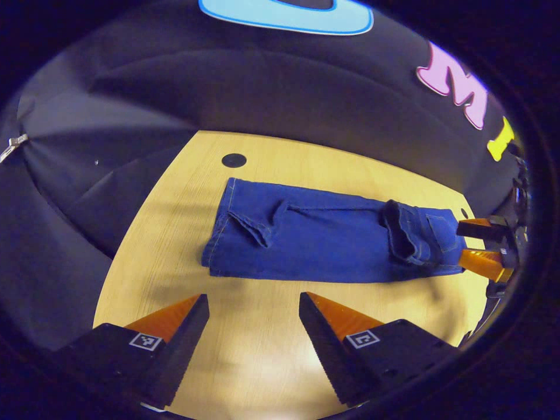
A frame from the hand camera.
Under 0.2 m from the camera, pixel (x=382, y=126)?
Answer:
No.
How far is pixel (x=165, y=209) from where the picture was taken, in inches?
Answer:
Along the camera's viewing axis, pixel (x=165, y=209) is 11 in out.
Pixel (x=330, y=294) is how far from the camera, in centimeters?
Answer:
Relative to the camera, pixel (x=330, y=294) sits at a depth of 23 cm.
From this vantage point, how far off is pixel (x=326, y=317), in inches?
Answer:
Relative to the camera, pixel (x=326, y=317) sits at a depth of 4 in.
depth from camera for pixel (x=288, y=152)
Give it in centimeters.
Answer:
From the lens, pixel (x=288, y=152) is about 43 cm away.
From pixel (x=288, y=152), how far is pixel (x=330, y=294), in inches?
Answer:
Going straight from pixel (x=288, y=152) to pixel (x=330, y=294) covers 14 in.
